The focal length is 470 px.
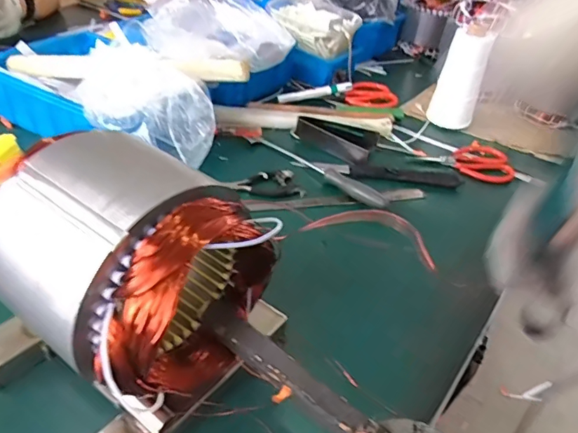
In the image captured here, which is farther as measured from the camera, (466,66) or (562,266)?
(466,66)

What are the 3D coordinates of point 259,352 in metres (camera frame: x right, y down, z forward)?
(-0.021, 0.098, 0.343)

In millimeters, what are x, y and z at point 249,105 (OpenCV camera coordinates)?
(-64, -180, 772)

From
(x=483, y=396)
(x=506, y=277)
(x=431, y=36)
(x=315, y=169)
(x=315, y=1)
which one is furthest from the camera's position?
(x=483, y=396)

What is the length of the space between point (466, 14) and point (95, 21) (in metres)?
0.783

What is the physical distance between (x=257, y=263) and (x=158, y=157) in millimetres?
108

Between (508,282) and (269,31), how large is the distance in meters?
0.589

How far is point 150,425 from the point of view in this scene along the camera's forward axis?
0.335 meters

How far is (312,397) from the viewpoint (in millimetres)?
329

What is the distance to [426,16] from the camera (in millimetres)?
1027

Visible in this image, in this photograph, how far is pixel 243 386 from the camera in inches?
15.41

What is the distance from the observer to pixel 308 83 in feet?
2.868

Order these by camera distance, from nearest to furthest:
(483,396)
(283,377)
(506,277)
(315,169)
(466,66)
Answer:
(506,277) < (283,377) < (315,169) < (466,66) < (483,396)

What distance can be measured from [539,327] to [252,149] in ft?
1.595

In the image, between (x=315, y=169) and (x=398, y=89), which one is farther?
(x=398, y=89)

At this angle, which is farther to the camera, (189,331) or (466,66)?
(466,66)

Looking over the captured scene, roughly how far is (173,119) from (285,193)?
0.170 metres

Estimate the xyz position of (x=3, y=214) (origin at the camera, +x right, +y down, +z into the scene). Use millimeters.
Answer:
(-186, -2, 316)

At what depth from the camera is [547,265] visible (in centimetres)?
27.5

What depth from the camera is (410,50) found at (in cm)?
108.2

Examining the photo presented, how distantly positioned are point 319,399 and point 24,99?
0.567 m

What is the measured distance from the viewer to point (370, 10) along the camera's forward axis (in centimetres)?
94.9

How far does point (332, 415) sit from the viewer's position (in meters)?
0.324
